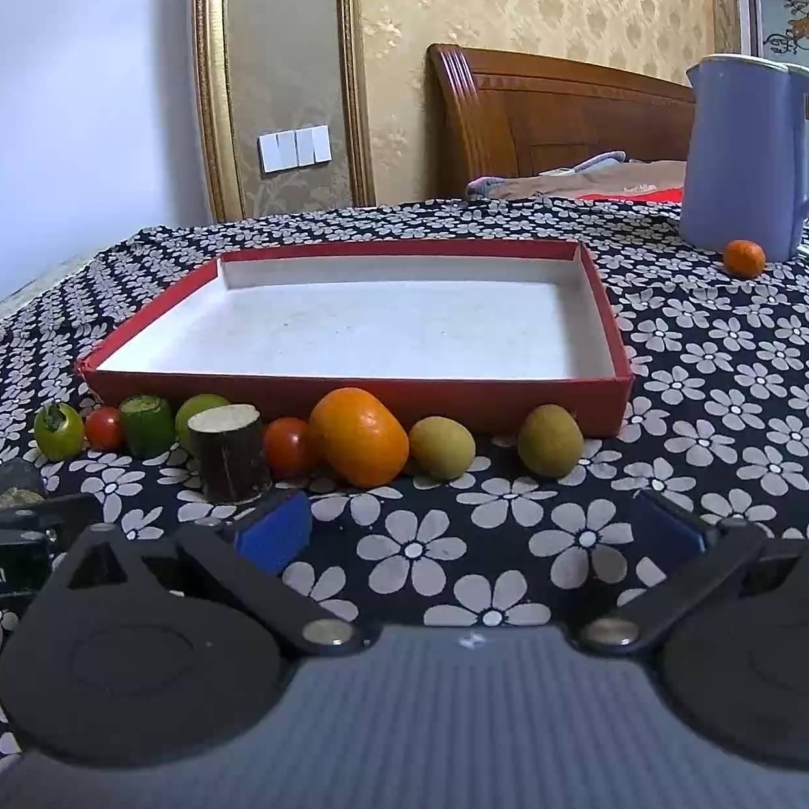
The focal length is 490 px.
Comparing how far the red box and the kiwi-like fruit at (548, 439) are from the camera, the nearer is the kiwi-like fruit.
The direct distance between the red box at (476, 334) and the kiwi-like fruit at (548, 439) works out to 12.8 centimeters.
The kiwi-like fruit at (548, 439) measures 2.8 centimeters across.
From the lens, the blue jug is about 43.4 centimeters away.
